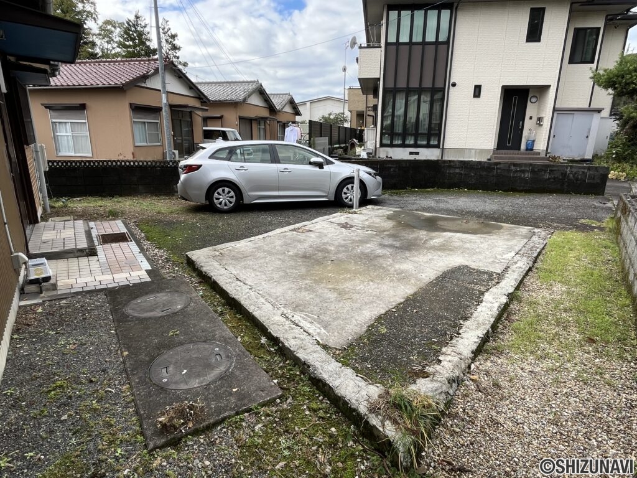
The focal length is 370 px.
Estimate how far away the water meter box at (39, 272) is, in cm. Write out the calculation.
Edges: (39, 258), (39, 283)
True size: about 24.8 cm
Size in the image = 283 - 258 = 25 px
Depth = focal length * true size / size in the image = 370 * 24.8 / 25 = 367.0 cm
